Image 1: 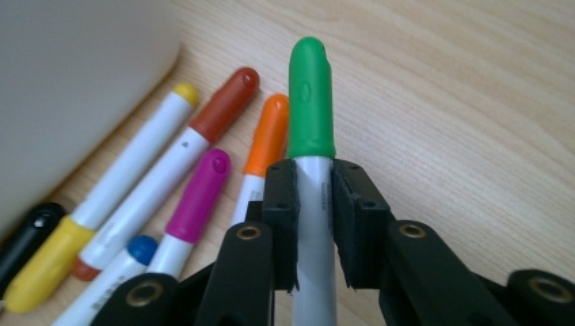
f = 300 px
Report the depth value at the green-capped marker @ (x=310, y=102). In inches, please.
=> 4.0 inches
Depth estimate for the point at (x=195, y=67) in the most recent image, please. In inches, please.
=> 7.1 inches
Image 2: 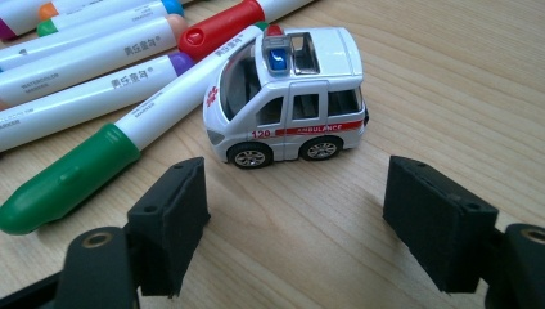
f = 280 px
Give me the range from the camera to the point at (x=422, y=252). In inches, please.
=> 2.9 inches
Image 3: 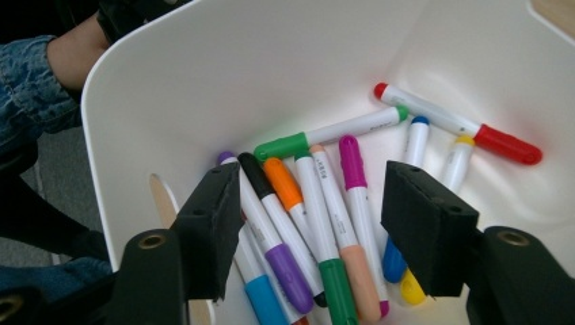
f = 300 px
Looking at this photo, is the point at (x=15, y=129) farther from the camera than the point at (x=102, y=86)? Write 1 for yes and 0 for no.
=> 1
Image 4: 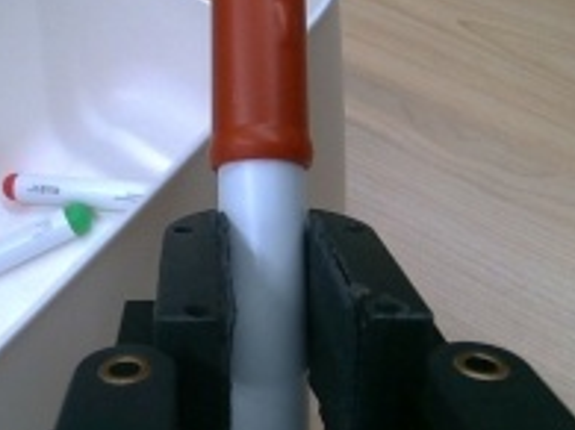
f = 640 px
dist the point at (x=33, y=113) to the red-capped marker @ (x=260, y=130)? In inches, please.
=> 10.1 inches
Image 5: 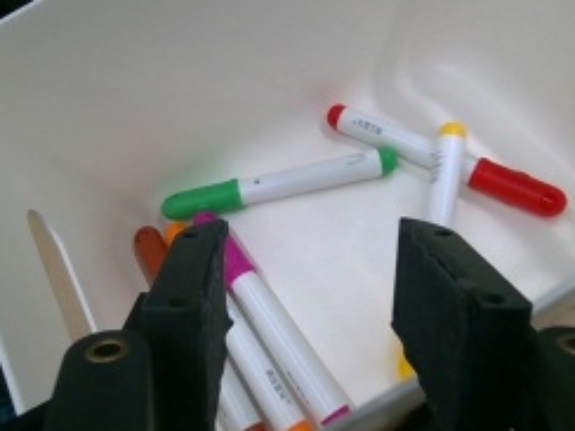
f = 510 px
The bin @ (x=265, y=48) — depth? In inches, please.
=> 10.0 inches
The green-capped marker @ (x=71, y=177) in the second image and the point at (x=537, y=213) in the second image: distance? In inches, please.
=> 6.8 inches
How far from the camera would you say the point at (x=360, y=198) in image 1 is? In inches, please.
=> 3.1 inches
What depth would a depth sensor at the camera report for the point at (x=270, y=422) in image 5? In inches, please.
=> 9.2 inches
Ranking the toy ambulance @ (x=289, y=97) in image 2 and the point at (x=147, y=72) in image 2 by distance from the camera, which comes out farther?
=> The point at (x=147, y=72) in image 2
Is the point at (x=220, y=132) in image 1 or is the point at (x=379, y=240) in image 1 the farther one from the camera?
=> The point at (x=220, y=132) in image 1
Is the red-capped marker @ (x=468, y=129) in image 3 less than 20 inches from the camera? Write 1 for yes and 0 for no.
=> 1
